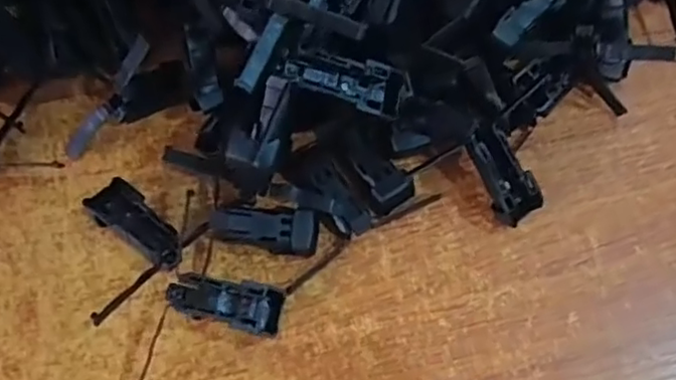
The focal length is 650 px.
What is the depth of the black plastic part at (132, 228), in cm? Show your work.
Edge pixels: (101, 189), (177, 264)
True span: about 4.9 cm
Apparent span = sqrt((177 - 101)^2 + (264 - 189)^2) = 107 px
Distance from the camera = focal length * true span / apparent span = 650 * 4.9 / 107 = 29.8 cm
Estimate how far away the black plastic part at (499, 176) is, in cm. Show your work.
Edge pixels: (480, 127), (525, 215)
True span: about 4.6 cm
Apparent span = sqrt((525 - 480)^2 + (215 - 127)^2) = 99 px
Distance from the camera = focal length * true span / apparent span = 650 * 4.6 / 99 = 30.2 cm
